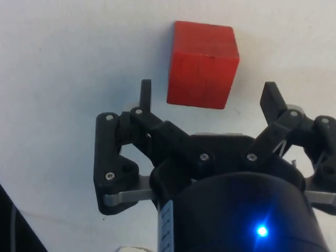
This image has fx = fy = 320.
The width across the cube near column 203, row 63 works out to 4.9 cm.
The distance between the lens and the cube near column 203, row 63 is 23.5 cm.
